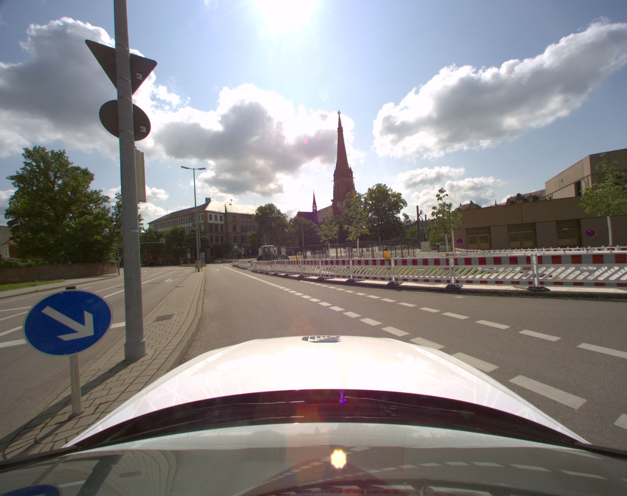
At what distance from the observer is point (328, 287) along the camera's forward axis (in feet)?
32.0

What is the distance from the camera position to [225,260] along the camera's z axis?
253ft

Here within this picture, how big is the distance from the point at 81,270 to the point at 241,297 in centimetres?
4644

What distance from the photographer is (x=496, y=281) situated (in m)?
7.53

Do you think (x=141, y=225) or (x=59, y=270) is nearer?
(x=59, y=270)

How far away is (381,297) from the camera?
23.5ft

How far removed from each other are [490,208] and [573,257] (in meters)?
16.5

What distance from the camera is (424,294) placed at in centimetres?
741

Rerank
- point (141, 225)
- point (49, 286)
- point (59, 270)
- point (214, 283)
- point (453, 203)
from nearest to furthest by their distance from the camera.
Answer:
1. point (214, 283)
2. point (453, 203)
3. point (49, 286)
4. point (59, 270)
5. point (141, 225)

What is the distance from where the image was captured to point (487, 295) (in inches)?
283

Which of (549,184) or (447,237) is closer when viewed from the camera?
(447,237)

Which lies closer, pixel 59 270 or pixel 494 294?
pixel 494 294

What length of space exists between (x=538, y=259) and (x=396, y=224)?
62.5 meters

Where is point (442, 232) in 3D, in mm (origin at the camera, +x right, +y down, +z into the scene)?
(8441, -963, 15876)

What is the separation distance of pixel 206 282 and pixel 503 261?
14.9m

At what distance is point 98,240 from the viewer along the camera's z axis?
38.9m

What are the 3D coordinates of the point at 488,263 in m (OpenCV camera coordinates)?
(5.72, 0.56, 7.88)

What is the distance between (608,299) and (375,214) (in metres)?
64.4

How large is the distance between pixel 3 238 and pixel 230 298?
105m

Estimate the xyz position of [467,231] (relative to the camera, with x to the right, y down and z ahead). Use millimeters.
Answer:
(13864, -1371, 21740)

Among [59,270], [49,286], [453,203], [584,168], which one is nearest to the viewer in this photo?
[453,203]

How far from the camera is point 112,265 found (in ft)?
154

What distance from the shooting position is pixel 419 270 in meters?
16.1
